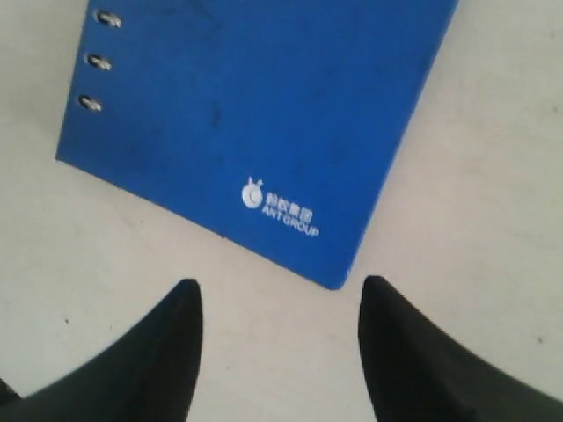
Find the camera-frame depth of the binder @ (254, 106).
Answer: About 0.180m
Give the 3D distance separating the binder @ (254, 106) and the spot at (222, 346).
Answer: About 0.118m
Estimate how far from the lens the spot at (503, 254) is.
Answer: About 0.162m
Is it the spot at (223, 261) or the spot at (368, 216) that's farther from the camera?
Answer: The spot at (223, 261)
